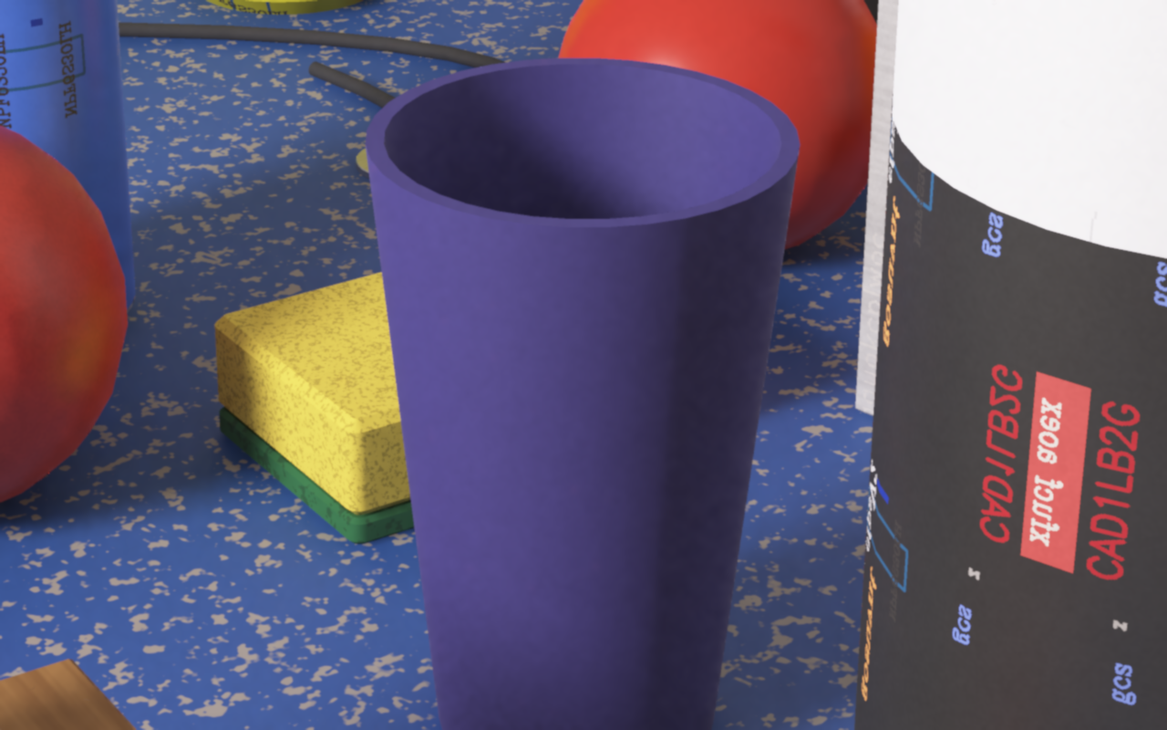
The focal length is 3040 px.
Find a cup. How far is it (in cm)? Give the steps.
Position in the image: (580, 376)
Edges: (397, 393), (762, 393)
Size in pixels = 762 - 397 = 365 px
Real size ≈ 6.0 cm
Distance = focal length * real size / size in pixels = 3040 * 6.0 / 365 = 50.0 cm
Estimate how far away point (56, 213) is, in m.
0.580
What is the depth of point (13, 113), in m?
0.635
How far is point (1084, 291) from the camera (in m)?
0.359
